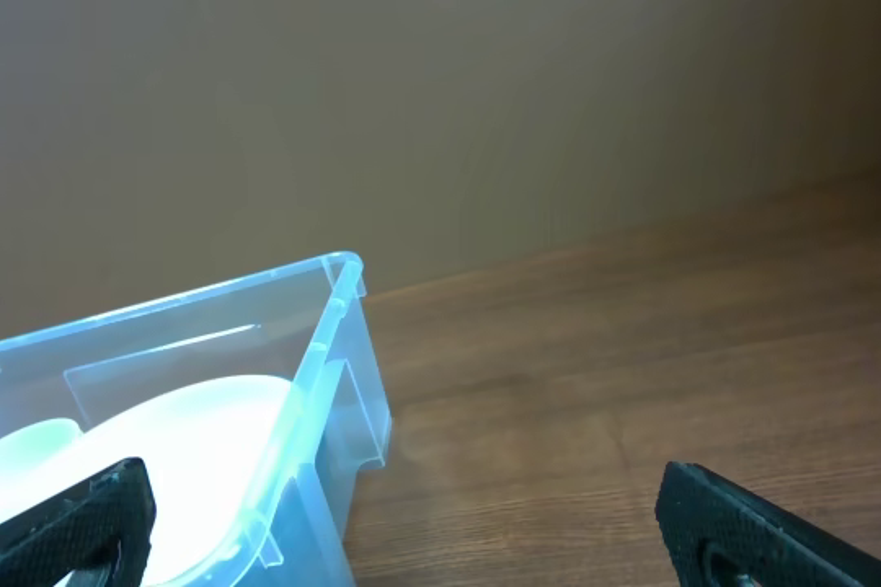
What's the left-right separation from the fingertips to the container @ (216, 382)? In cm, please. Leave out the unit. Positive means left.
+15.5
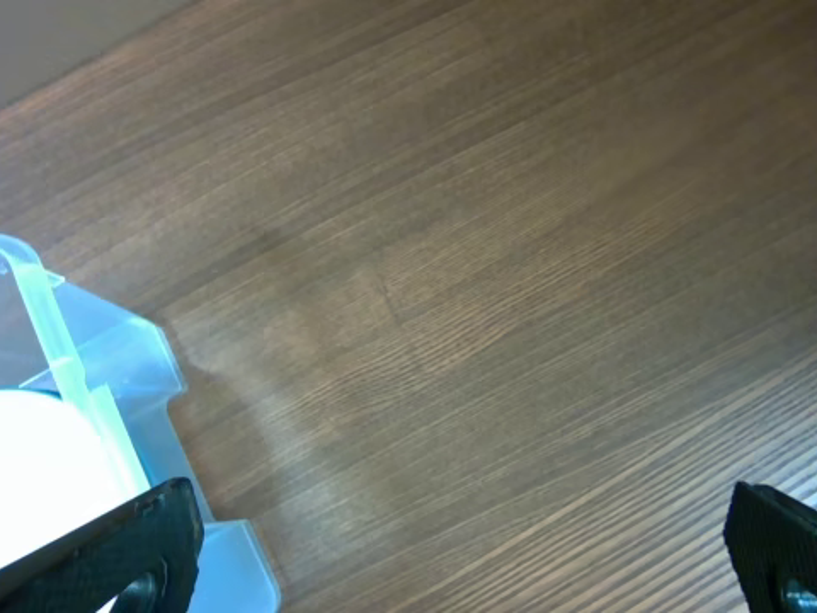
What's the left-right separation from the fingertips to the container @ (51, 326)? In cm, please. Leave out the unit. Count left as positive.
+21.9
